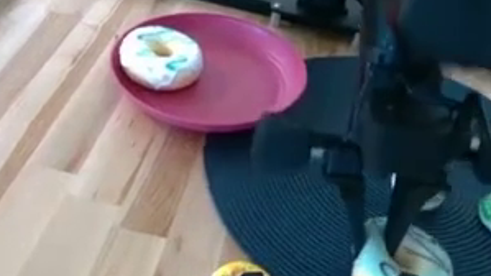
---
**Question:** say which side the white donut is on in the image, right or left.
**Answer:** Left

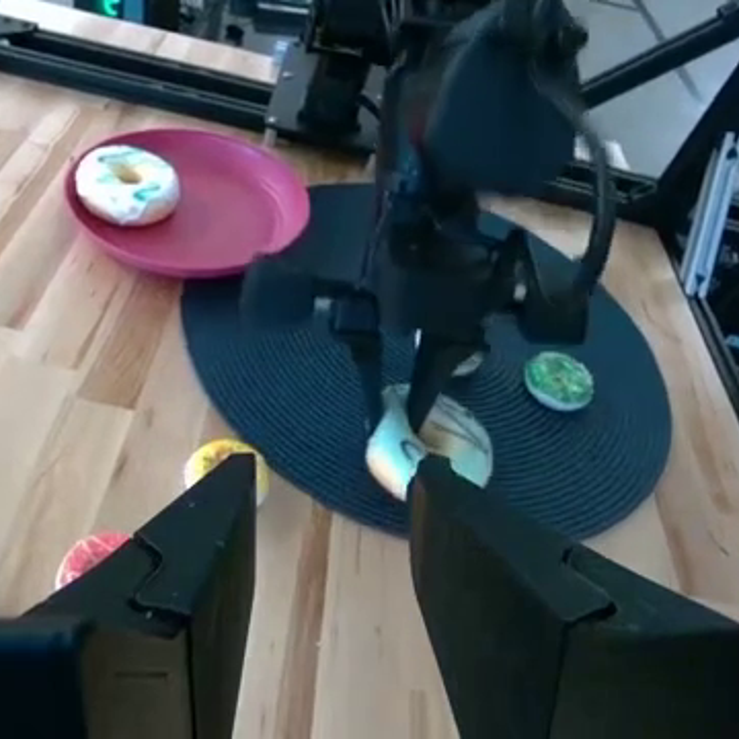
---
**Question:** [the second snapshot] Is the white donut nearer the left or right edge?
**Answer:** Left

